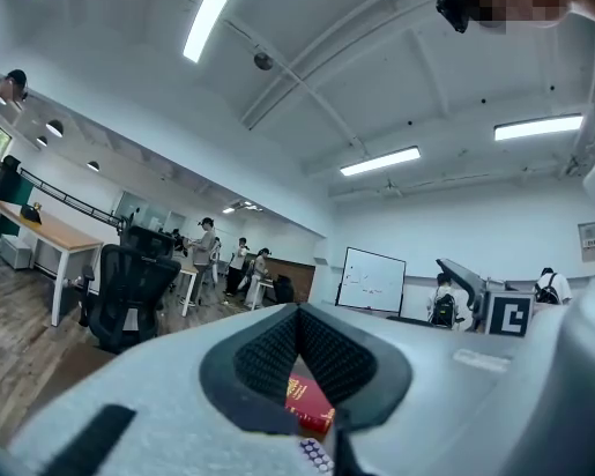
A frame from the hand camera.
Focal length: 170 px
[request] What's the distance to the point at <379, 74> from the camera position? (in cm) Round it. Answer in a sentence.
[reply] The point at <379, 74> sits 145 centimetres from the camera.
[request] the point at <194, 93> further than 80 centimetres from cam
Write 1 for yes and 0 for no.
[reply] 1
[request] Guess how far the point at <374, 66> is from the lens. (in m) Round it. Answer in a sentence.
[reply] From the viewpoint of this photo, the point at <374, 66> is 1.37 metres away.
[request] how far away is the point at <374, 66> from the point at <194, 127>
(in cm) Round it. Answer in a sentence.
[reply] Going straight from the point at <194, 127> to the point at <374, 66> covers 270 centimetres.
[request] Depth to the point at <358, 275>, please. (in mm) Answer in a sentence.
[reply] The point at <358, 275> sits 2624 millimetres from the camera.
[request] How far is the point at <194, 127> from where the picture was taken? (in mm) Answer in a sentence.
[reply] The point at <194, 127> lies at roughly 2188 millimetres from the camera.
